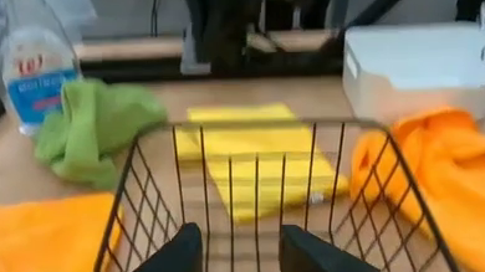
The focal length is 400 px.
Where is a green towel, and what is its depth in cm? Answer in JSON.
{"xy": [108, 112], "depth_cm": 49.5}
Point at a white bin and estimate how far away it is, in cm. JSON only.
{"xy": [418, 68], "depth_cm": 61.2}
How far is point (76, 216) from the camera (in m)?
0.439
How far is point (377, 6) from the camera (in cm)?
60.1
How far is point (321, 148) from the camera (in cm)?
53.1
